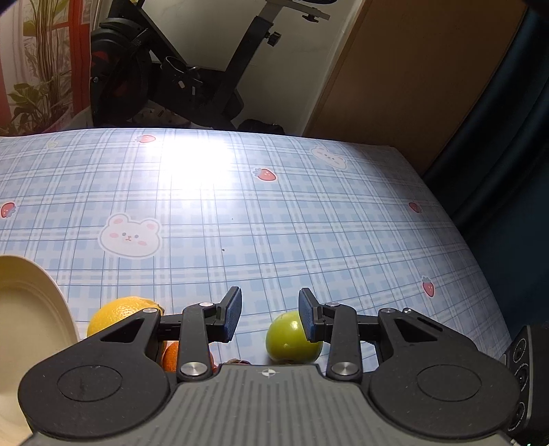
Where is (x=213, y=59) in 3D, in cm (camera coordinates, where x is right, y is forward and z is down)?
(-25.3, 94.6, -77.9)

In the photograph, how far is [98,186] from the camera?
24.6 centimetres

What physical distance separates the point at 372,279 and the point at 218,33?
113.4 centimetres

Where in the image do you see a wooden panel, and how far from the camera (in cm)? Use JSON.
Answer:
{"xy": [411, 85], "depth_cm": 40.5}

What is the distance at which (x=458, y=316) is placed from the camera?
27.9 centimetres

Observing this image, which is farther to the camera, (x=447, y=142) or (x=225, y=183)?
(x=447, y=142)

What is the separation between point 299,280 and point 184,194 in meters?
0.157

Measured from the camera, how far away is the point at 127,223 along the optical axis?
232 mm

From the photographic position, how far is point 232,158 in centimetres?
33.3

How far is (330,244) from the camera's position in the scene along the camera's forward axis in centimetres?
29.0

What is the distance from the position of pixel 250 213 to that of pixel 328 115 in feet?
1.170

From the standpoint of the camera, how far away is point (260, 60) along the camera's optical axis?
938 millimetres

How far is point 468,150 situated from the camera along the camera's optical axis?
43.8cm

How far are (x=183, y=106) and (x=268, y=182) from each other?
76.9cm

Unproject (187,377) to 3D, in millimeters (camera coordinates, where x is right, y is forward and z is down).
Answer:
(-22, 57, 38)

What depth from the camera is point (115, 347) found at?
0.201 feet

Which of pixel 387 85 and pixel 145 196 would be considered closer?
pixel 145 196

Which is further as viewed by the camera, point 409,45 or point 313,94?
point 313,94
